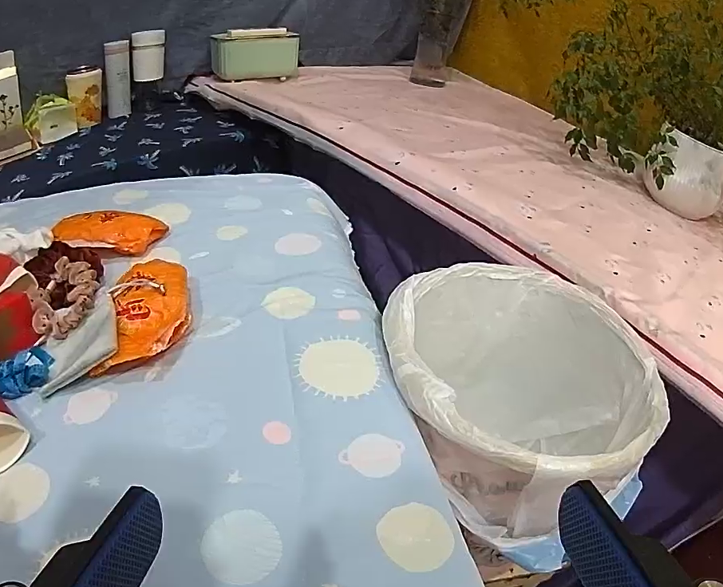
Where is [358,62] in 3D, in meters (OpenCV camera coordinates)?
(-0.008, -0.682, 1.342)

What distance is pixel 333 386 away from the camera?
1.169 feet

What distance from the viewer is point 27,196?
2.205 feet

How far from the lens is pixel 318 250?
514 millimetres

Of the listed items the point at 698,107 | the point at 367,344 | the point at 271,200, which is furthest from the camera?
the point at 698,107

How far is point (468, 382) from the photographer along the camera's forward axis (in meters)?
0.55

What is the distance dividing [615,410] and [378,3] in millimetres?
1246

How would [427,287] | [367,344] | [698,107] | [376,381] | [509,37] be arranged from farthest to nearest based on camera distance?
[509,37]
[698,107]
[427,287]
[367,344]
[376,381]

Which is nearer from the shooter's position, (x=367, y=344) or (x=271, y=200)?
(x=367, y=344)

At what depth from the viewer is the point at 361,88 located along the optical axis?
1.08 m

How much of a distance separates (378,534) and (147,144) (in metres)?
0.86

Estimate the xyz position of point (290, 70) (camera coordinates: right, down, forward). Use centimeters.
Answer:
(-16.4, -53.0, 107.7)

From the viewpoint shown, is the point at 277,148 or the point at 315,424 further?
the point at 277,148

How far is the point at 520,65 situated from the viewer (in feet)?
3.87

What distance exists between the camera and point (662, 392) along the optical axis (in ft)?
1.19

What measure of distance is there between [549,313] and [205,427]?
357 mm

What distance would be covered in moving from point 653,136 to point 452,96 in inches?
21.81

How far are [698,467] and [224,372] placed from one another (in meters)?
0.60

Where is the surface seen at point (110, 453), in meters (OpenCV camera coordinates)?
(-0.168, 0.102, 0.286)

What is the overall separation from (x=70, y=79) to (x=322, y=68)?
0.66m

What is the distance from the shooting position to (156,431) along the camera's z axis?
0.31 m

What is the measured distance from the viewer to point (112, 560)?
0.08 m

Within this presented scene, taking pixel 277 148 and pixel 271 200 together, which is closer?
pixel 271 200
